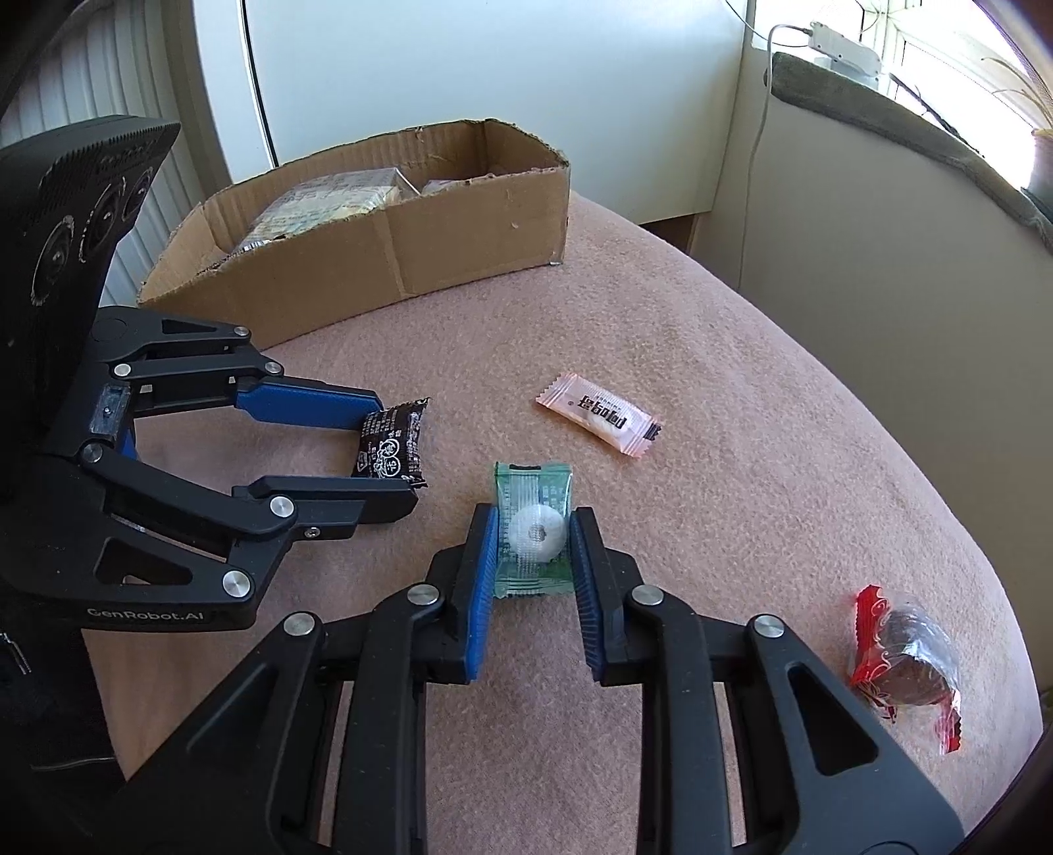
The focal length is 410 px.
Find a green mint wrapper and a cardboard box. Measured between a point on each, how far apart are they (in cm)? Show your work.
Green mint wrapper: pixel (532, 494), depth ≈ 12.5 cm
Cardboard box: pixel (502, 221), depth ≈ 19.4 cm
Difference across the image ≈ 12.6 cm
Depth difference = 19.4 − 12.5 = 6.9 cm
Total distance = √(difference across the image² + depth difference²) = √(12.6² + 6.9²) = 14.4 cm
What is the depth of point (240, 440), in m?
0.15
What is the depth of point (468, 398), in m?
0.17
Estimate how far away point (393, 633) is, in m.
0.07
